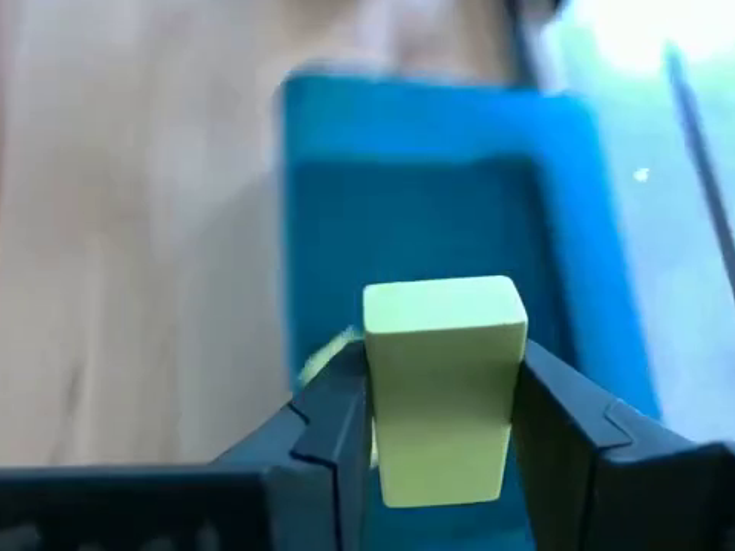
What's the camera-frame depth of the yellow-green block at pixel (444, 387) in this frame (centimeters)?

9.1 centimeters

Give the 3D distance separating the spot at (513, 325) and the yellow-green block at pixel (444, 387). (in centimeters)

1.7 centimeters

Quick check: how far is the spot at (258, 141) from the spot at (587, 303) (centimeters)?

22.4 centimeters

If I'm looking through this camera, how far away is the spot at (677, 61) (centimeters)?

43.1 centimeters

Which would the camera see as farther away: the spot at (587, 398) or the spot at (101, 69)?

the spot at (101, 69)

